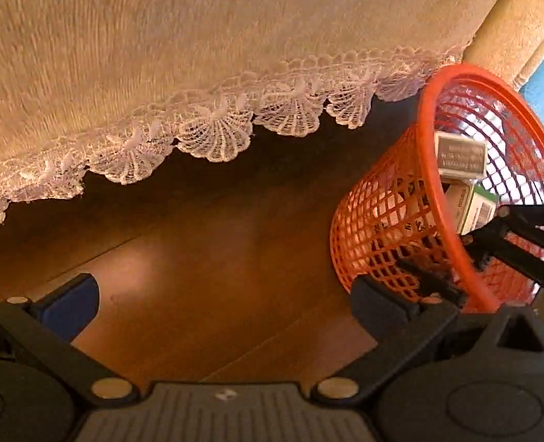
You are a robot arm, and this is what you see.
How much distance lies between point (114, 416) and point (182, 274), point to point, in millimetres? about 275 millimetres
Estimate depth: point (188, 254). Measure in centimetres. about 32.8 centimetres
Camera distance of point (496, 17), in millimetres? about 248 millimetres
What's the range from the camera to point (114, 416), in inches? about 2.2 inches
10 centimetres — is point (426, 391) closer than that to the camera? yes
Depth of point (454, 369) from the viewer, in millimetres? about 68 millimetres
